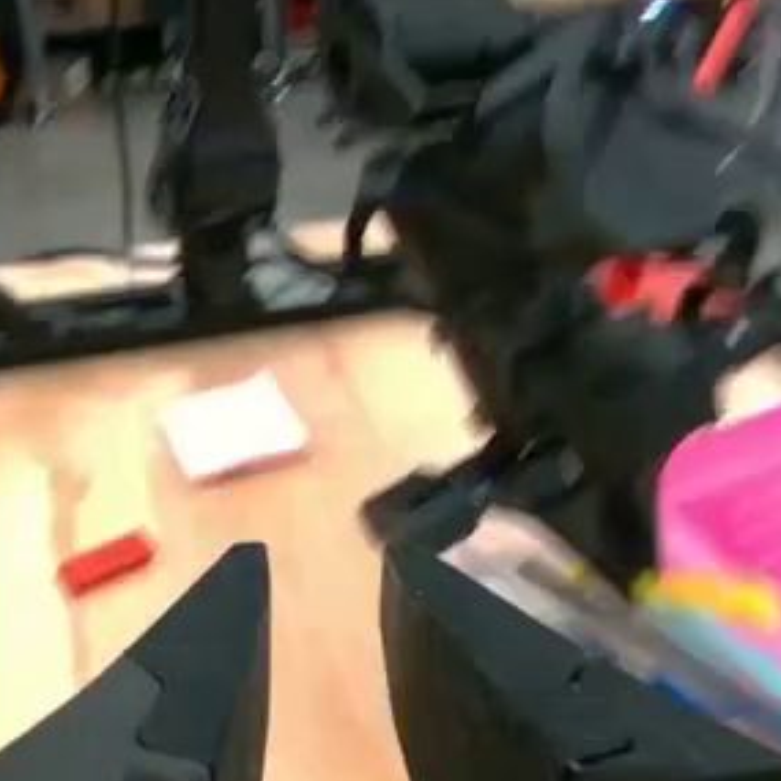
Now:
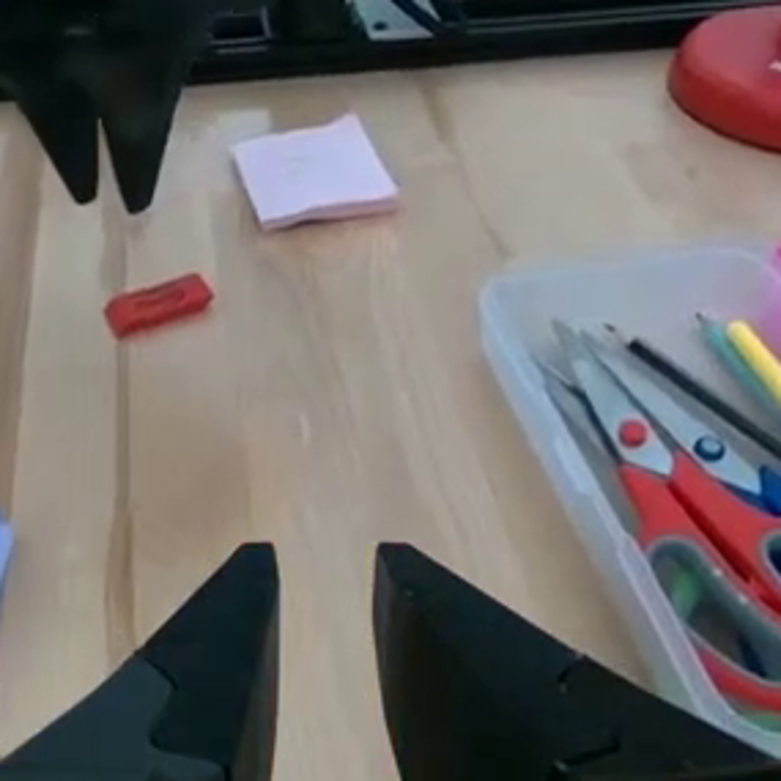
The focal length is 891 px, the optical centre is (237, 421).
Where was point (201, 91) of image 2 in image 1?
[127, 358]
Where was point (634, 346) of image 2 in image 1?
[523, 571]
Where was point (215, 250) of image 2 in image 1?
[153, 506]
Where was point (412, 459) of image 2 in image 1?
[349, 688]
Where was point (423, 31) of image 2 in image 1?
[317, 298]
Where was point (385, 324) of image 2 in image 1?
[311, 563]
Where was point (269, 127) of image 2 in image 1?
[192, 388]
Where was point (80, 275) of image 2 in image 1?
[31, 540]
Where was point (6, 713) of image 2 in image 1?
out of view
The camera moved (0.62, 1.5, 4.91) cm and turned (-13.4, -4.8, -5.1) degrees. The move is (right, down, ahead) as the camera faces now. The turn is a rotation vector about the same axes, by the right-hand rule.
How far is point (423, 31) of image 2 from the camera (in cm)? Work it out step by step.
Same point in image 1: (317, 298)
Lens distortion: small
Without the rotation = (317, 298) rotated by (13.4, 4.8, 5.1) degrees = (422, 83)
Parallax in y = 83 - 31 = 52 px
Pixels from centre = 83 - 421 = -338 px
Depth = (focal length * move down - pixels from centre * move ahead) / parallax = (891 * 1.5 - (-338) * 4.91) / 52 = (1336.5 - (-1659.58)) / 52 = 2996.08 / 52 = 57.6 cm
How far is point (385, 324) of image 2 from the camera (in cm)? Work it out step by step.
Same point in image 1: (311, 563)
Lens distortion: small
Without the rotation = (311, 563) rotated by (13.4, 4.8, 5.1) degrees = (382, 363)
Parallax in y = 363 - 324 = 39 px
Pixels from centre = 363 - 421 = -58 px
Depth = (focal length * move down - pixels from centre * move ahead) / parallax = (891 * 1.5 - (-58) * 4.91) / 39 = (1336.5 - (-284.78)) / 39 = 1621.28 / 39 = 41.6 cm
